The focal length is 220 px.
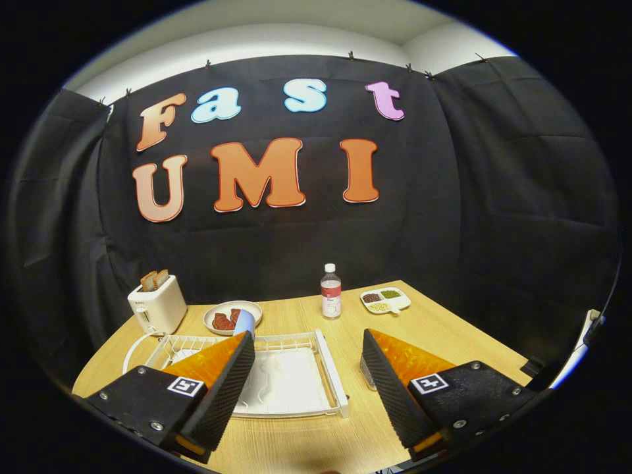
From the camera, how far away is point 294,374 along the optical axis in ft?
1.17

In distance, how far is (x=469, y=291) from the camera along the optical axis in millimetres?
795

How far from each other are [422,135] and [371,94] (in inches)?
12.27

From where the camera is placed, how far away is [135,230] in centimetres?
67.5

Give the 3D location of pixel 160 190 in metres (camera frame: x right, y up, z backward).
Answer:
(-0.605, 0.219, -0.670)

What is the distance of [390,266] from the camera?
2.861 feet

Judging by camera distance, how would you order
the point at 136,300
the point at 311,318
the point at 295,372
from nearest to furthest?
the point at 295,372 < the point at 136,300 < the point at 311,318

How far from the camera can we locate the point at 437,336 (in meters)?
0.43

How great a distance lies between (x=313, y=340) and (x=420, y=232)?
0.68 meters

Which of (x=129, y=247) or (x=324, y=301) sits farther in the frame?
(x=129, y=247)

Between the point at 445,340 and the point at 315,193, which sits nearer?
the point at 445,340

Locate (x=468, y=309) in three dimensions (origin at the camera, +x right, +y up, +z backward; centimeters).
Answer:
(74.5, -38.5, -79.2)

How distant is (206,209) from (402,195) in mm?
777

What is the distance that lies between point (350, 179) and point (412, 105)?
0.59 m

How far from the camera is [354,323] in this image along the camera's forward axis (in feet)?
1.84

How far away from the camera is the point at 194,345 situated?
1.373ft

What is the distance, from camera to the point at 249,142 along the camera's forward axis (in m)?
0.70

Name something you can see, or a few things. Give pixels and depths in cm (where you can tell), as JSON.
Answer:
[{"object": "wooden table", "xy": [307, 438]}, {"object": "divided snack dish", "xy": [385, 300], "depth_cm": 65.0}, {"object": "water bottle", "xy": [330, 291]}, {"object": "blue cup", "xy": [243, 322]}, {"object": "small mesh basket", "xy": [367, 375]}, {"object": "white toaster", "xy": [157, 308], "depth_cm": 43.0}]
